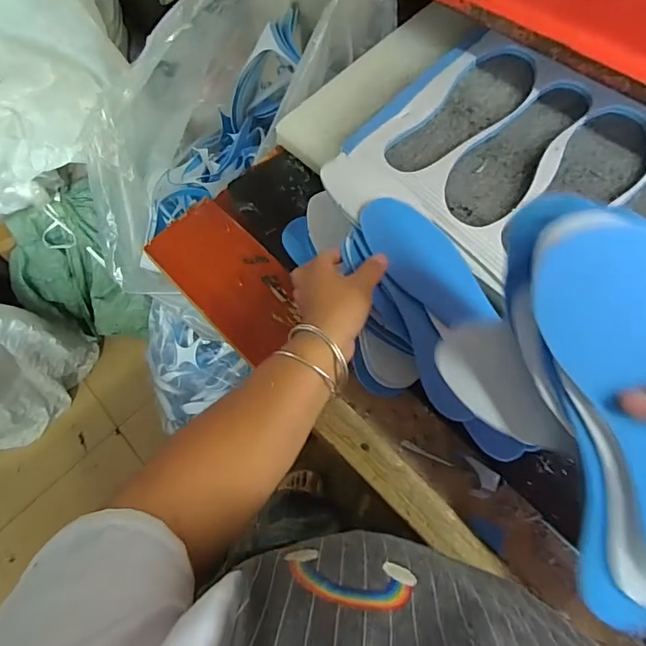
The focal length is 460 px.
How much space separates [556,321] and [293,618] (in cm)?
24.7

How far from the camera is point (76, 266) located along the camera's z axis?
3.982 ft

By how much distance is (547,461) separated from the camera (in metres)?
0.508

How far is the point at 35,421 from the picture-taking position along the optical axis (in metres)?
1.395

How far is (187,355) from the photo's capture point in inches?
42.74

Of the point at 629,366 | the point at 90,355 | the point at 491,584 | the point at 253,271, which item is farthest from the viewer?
the point at 90,355

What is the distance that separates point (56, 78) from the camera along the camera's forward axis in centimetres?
87.4

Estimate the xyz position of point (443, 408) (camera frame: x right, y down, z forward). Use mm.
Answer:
(109, 78, 475)

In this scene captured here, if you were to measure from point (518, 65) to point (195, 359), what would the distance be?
84.2 centimetres

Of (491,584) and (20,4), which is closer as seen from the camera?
(491,584)

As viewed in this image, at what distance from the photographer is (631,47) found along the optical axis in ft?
1.745

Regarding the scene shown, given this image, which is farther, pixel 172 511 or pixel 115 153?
pixel 115 153

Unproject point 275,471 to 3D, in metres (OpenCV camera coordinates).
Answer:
(-0.042, 0.116, 0.383)

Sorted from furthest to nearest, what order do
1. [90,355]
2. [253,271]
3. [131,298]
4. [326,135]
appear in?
[90,355], [131,298], [326,135], [253,271]

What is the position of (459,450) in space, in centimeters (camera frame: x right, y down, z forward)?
(12.8, 12.2, 50.0)

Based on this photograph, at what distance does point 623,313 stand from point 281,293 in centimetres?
32.7

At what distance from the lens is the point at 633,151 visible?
0.600 metres

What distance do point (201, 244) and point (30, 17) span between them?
0.800 meters

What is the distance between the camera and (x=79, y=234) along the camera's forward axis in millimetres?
1157

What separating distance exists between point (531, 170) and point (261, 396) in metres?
0.440

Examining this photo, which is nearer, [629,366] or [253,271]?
[629,366]

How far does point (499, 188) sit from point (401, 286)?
20.7cm

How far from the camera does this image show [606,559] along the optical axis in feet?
1.250
